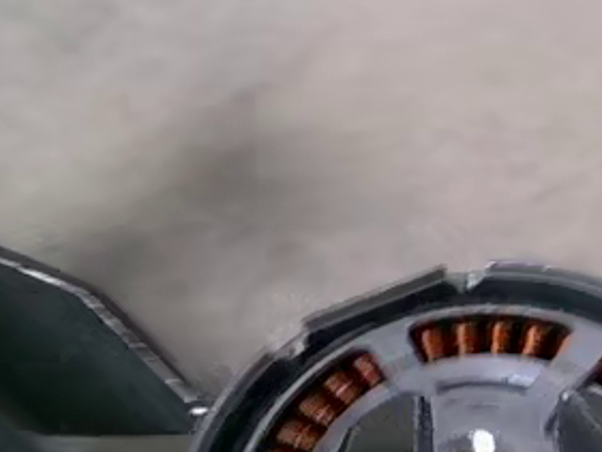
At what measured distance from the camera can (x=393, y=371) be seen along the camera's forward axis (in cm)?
13.4

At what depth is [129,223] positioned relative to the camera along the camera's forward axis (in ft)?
0.72

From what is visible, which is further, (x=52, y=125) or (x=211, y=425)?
(x=52, y=125)

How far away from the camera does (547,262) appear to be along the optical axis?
7.24 inches

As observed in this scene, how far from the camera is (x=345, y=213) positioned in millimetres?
208

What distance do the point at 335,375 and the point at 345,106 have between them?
11.8cm

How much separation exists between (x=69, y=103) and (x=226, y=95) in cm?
4.9

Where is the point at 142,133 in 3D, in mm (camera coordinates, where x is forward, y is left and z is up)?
(248, 44, 25)

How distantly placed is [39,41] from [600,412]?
251 mm

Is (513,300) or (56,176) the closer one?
(513,300)

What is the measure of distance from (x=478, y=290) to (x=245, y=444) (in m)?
0.05

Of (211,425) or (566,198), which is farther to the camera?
(566,198)

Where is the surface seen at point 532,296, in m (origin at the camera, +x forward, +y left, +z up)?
(0.138, -0.039, -0.012)

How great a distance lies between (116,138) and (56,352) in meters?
0.12

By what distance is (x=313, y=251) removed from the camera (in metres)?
0.20

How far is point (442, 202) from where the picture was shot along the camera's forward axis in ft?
0.67

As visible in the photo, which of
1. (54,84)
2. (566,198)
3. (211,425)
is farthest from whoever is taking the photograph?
(54,84)

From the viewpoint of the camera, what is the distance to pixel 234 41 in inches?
10.71

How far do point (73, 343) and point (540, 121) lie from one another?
0.446ft

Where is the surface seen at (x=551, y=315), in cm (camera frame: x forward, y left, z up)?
(13.4, -4.1, -1.5)

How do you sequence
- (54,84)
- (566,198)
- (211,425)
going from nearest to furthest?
(211,425), (566,198), (54,84)

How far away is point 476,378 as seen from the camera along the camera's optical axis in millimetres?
132

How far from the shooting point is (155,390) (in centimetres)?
13.4
